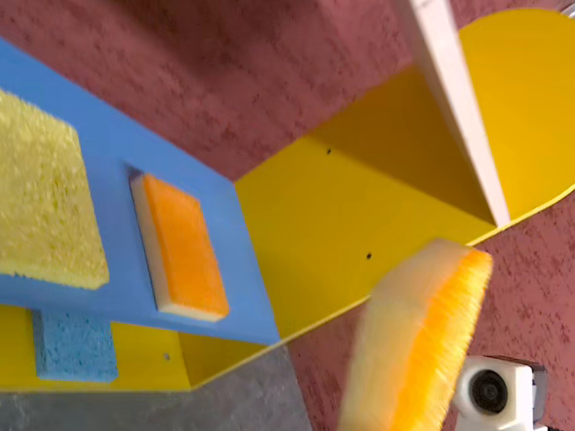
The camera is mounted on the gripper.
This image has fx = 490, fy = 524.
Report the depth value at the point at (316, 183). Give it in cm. Roughly 56.4cm from the viewpoint.
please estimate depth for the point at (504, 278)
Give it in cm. 77.1cm, roughly.
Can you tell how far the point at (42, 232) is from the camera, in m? I'd estimate 0.307m.
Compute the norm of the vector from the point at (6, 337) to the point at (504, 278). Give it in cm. The distance is about 68.6cm.
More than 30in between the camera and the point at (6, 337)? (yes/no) No.
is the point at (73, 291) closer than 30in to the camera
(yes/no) Yes.
